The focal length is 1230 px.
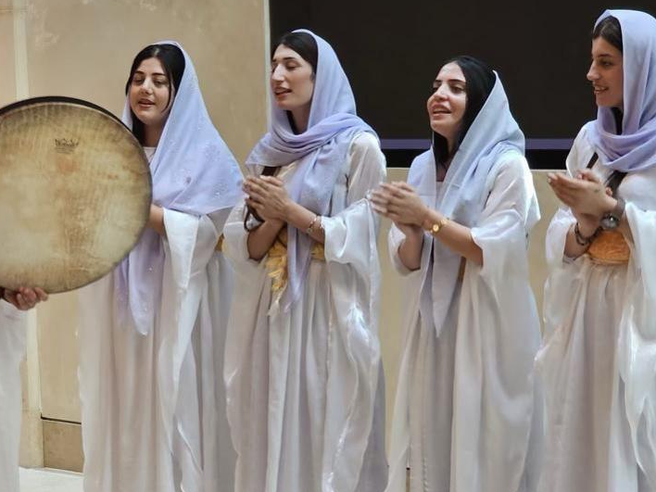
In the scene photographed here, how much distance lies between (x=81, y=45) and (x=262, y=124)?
1.04 metres

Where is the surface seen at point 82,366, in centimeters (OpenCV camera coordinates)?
(-95, 46, 471)

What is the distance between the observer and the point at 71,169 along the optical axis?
3644 millimetres

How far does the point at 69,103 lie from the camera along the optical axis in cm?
354

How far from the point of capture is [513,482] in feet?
13.4

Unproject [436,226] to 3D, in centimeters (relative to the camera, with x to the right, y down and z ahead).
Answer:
(35, -6, 399)

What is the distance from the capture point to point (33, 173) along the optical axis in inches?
141

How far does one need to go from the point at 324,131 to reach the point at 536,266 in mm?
1287

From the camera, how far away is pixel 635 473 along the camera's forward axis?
3.84 metres

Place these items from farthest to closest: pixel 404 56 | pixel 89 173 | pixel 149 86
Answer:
1. pixel 404 56
2. pixel 149 86
3. pixel 89 173

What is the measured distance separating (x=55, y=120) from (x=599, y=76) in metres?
1.71

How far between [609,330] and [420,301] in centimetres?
64

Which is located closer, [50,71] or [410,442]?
[410,442]

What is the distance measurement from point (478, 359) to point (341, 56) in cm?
208

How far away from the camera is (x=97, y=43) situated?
585 cm

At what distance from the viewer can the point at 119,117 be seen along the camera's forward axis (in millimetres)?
5654

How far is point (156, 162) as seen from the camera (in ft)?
15.1

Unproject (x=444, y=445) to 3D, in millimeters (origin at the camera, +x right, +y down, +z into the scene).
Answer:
(391, 670, 4162)

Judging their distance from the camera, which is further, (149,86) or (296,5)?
(296,5)

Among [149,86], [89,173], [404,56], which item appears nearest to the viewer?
[89,173]

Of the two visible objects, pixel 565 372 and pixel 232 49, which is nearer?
pixel 565 372

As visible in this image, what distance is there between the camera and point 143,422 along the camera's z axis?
4.64 meters

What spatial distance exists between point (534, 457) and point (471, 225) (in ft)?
2.68
